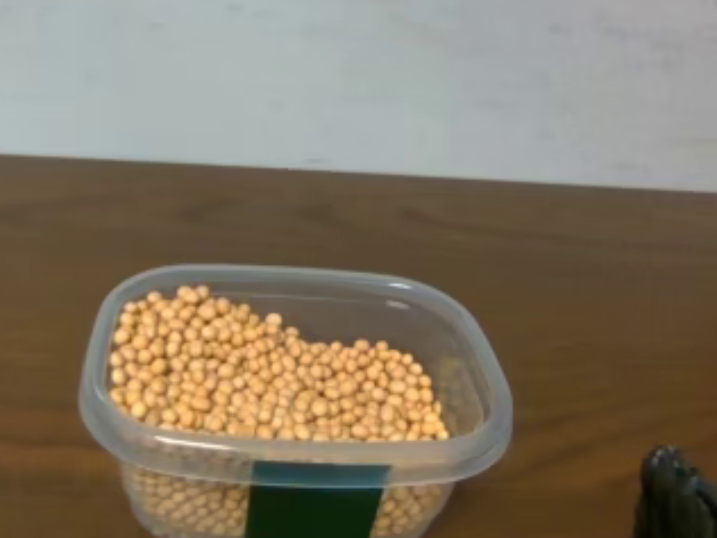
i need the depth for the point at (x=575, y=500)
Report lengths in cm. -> 34.6
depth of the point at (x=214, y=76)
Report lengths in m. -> 0.573
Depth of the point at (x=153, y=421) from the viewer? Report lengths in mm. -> 250
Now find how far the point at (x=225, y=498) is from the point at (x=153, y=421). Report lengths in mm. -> 38
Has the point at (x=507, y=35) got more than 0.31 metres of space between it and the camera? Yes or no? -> yes
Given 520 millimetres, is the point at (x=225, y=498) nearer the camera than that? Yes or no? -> yes
